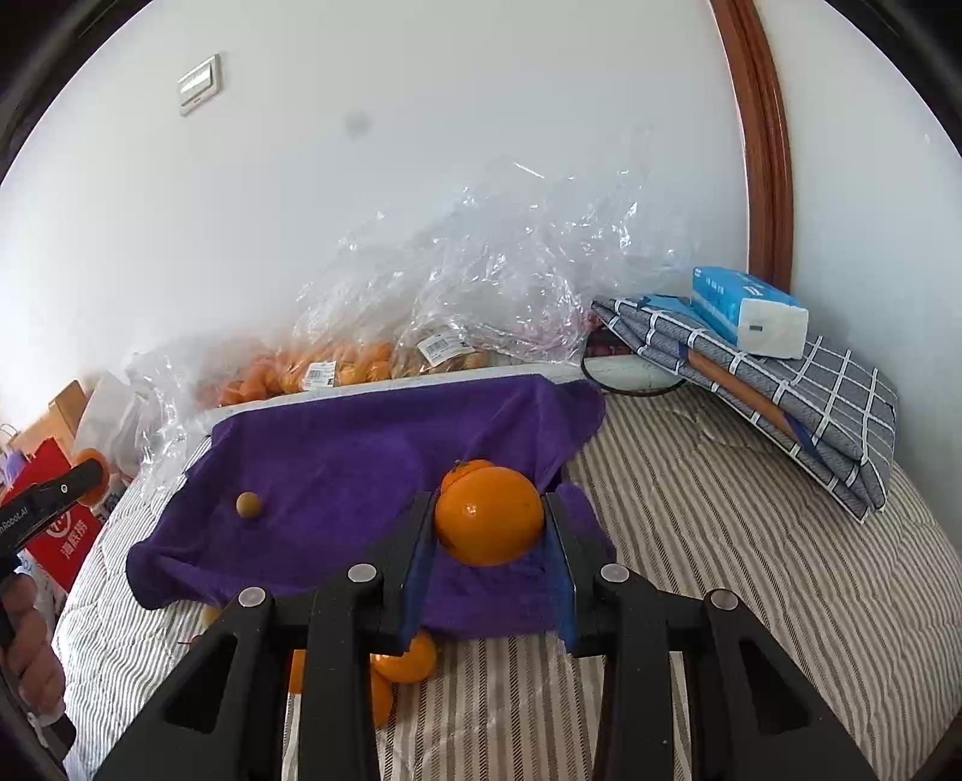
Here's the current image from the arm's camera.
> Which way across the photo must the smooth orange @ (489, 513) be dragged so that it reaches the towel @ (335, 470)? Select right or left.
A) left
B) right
A
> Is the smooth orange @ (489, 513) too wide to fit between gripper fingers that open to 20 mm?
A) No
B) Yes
B
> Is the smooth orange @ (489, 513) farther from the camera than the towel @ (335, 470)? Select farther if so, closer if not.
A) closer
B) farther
A
